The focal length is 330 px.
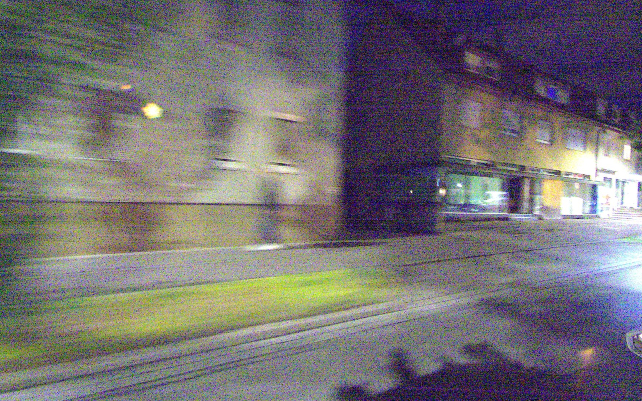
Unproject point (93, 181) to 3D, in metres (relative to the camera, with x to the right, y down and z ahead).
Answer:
(-4.72, -0.41, 6.74)

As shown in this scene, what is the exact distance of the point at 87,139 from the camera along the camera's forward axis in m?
6.70

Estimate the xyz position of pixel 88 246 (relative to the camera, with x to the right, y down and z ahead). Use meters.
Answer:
(-4.76, 0.86, 6.68)

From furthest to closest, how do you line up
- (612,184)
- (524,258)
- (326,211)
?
(612,184)
(326,211)
(524,258)

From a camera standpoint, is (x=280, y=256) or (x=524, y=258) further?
(x=524, y=258)

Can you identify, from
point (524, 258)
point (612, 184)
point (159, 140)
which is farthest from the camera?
point (612, 184)

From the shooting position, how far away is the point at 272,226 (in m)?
8.03

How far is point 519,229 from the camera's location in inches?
527

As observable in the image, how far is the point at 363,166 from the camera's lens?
22236 millimetres

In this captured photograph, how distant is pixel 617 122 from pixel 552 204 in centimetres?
1409

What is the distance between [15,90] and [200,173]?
4.67 metres

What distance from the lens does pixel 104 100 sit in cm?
684

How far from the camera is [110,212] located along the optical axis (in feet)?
22.6

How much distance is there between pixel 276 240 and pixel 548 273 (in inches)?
230

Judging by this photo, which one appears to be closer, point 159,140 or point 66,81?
point 66,81

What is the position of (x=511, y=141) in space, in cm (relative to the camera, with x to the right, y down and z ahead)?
(1150, -360, 2015)

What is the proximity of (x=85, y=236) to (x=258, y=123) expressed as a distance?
14.7 feet

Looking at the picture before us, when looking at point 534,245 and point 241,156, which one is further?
point 534,245

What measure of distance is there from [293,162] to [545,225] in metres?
13.0

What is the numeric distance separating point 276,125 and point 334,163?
204 centimetres

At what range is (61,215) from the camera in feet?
10.9

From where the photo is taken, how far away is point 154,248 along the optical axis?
725 centimetres

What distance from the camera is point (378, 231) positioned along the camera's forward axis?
39.0 feet
